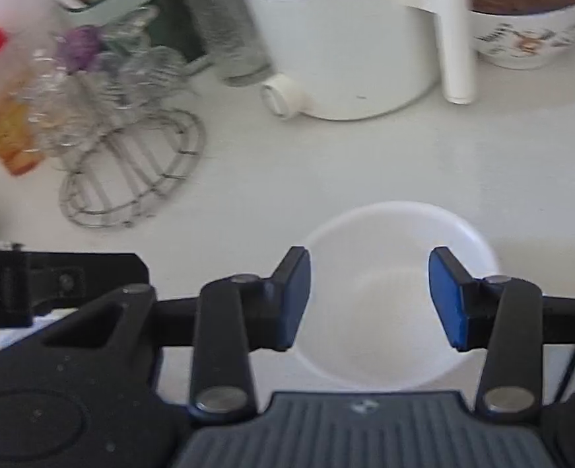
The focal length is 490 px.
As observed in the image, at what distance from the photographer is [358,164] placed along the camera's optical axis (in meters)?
0.39

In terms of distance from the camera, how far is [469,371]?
0.830 feet

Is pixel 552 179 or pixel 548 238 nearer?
pixel 548 238

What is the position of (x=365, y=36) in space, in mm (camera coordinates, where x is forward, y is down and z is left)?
(349, -150, -58)

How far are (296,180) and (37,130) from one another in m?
0.27

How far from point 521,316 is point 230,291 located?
0.05 metres

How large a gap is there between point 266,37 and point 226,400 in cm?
38.0

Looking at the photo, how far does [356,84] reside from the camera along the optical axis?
0.39m

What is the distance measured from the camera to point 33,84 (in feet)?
1.35

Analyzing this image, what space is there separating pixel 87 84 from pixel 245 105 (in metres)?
0.17

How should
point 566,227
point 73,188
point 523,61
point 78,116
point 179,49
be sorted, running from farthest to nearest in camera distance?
point 179,49, point 73,188, point 78,116, point 523,61, point 566,227

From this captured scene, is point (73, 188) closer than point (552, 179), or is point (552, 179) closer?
point (552, 179)

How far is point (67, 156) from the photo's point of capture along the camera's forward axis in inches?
21.46

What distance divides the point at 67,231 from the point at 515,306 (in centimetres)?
45.4

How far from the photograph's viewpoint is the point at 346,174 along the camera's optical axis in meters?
0.38

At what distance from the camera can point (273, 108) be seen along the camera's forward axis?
43.2 cm

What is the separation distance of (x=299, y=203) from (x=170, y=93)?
0.581 ft

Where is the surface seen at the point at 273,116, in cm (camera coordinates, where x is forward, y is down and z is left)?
(46.4, -11.2, 1.4)

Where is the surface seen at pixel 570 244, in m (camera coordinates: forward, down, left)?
(0.278, 0.013, -0.179)

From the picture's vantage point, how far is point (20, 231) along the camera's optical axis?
48.2cm

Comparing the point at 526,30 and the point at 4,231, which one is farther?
the point at 4,231

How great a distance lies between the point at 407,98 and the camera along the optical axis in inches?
15.82

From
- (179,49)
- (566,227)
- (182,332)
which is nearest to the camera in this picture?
(182,332)
